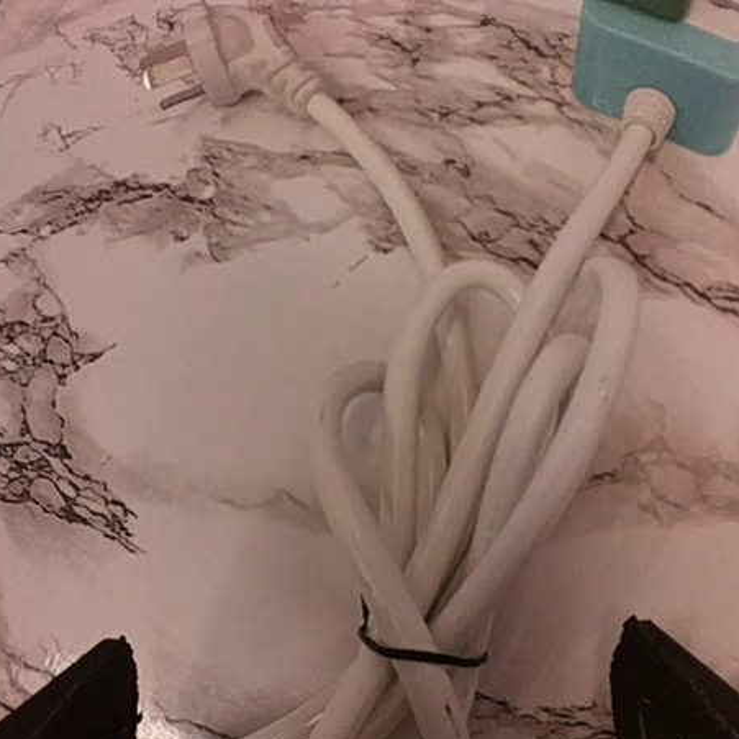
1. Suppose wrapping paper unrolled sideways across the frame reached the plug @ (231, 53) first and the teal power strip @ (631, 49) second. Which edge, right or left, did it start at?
left
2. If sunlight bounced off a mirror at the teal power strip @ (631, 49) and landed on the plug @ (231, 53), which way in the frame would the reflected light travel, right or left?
left
